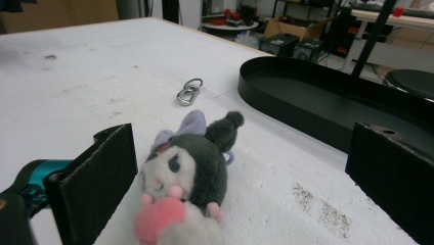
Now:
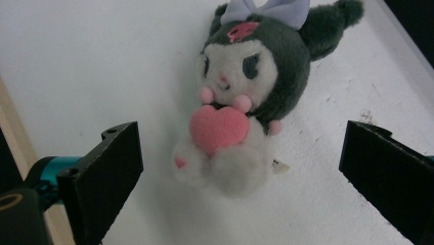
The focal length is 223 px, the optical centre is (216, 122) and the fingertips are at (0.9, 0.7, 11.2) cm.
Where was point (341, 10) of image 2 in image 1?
[228, 119]
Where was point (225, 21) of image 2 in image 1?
[155, 147]
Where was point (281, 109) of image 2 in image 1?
[212, 190]
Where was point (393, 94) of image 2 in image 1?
[308, 166]
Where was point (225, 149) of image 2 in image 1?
[164, 228]
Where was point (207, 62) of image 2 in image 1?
[144, 177]
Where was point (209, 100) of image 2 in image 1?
[149, 202]
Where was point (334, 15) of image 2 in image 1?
[224, 122]
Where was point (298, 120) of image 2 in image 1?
[243, 210]
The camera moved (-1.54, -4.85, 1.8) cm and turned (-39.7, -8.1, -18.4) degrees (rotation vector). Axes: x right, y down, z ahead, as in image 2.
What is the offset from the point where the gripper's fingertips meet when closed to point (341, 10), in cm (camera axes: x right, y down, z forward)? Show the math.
Same point in image 1: (228, 119)
Lens distortion: small
With the camera's turn undone = (228, 119) rotated by (39.7, 8.1, 18.4) degrees = (301, -54)
Shift in y = -54 - 10 = -64 px
Pixels from centre = -54 - 122 = -176 px
Depth = (focal length * move down - pixels from centre * move ahead) / shift = (223 * (-4.85) - (-176) * 1.8) / (-64) = (-1081.55 - (-316.8)) / (-64) = -764.75 / (-64) = 11.9 cm
Right of the camera = (x - centre x) * depth / focal length = (341 - 216) * 11.9 / 223 = 6.7 cm
Down from the camera = (y - centre y) * depth / focal length = (10 - 122) * 11.9 / 223 = -6.0 cm
From the fingertips = (right, down, depth) - fingertips = (6.7, -6.0, 11.9) - (0.9, 0.7, 11.2) = (5.8, -6.7, 0.7) cm
Between the fingers? no
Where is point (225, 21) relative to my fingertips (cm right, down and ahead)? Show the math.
Same point in image 1: (155, 147)
Lens distortion: small
With the camera's turn undone = (155, 147) rotated by (39.7, 8.1, 18.4) degrees = (202, -41)
Shift in y = -41 - 21 = -62 px
Pixels from centre = -41 - 122 = -163 px
Depth = (focal length * move down - pixels from centre * move ahead) / shift = (223 * (-4.85) - (-163) * 1.8) / (-62) = (-1081.55 - (-293.4)) / (-62) = -788.15 / (-62) = 12.7 cm
Right of the camera = (x - centre x) * depth / focal length = (225 - 216) * 12.7 / 223 = 0.5 cm
Down from the camera = (y - centre y) * depth / focal length = (21 - 122) * 12.7 / 223 = -5.8 cm
From the fingertips = (right, down, depth) - fingertips = (0.5, -5.8, 12.7) - (0.9, 0.7, 11.2) = (-0.4, -6.5, 1.5) cm
Between the fingers? no
